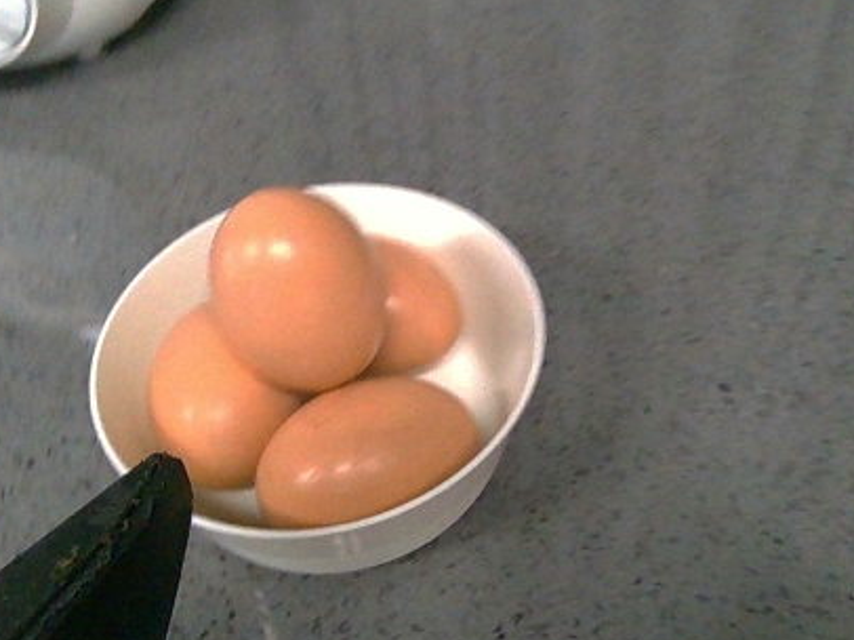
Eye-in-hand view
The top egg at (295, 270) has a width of 4cm.
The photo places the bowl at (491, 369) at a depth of 24cm.
